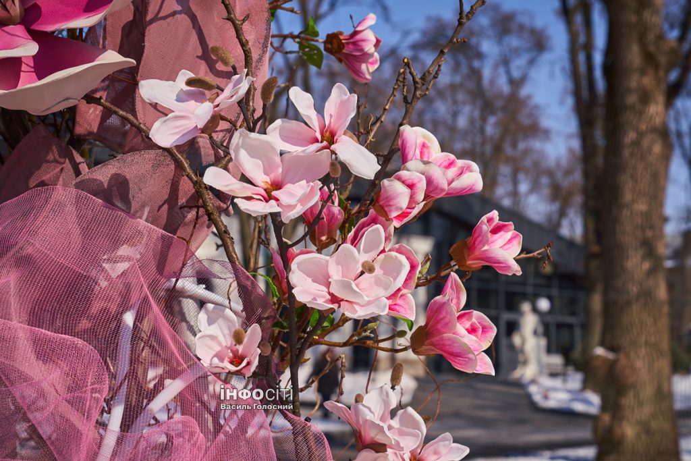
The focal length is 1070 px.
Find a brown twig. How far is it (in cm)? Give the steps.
Pixel: (360, 343)
Edges: (312, 340), (409, 349)
Apparent size = √((409 − 312)² + (349 − 340)²) = 97 px
True size ≈ 10.5 cm
Depth = focal length × true size / apparent size = 1070 × 10.5 / 97 = 115.8 cm
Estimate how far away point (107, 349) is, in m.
1.05
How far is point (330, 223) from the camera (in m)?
1.12
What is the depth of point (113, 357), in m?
1.05
